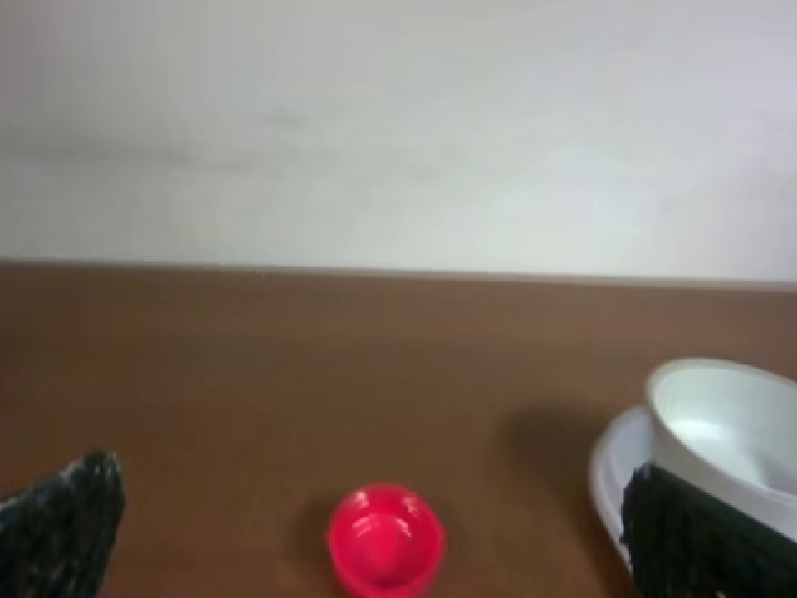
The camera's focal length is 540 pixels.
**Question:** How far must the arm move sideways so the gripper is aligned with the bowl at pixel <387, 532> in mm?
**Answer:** right by 4

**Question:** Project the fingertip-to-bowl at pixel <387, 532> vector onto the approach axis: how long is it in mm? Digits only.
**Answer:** 151

